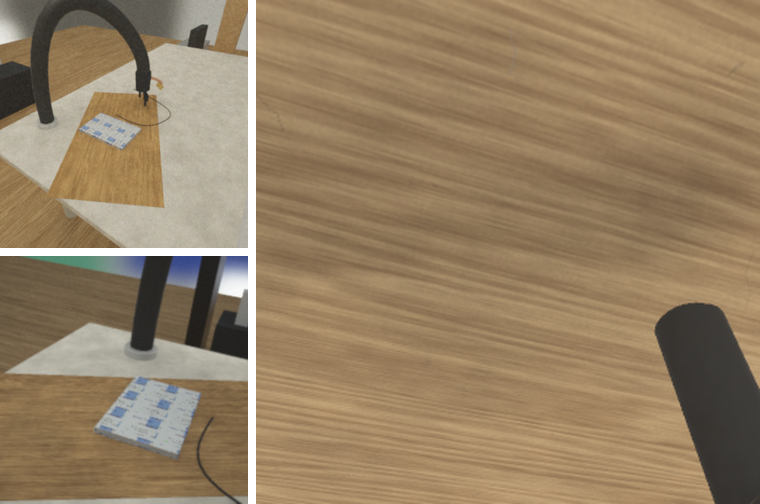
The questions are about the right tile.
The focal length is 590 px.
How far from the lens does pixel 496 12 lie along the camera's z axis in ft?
0.267

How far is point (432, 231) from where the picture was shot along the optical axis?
105 millimetres

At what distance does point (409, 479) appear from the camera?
166 mm

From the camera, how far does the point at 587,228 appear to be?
0.109m

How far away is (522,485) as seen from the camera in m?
0.175

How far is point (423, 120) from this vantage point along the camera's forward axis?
9.0 centimetres

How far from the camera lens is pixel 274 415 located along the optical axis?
13.8 cm

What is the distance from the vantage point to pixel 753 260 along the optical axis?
11.9 centimetres

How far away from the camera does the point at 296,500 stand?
0.169 m
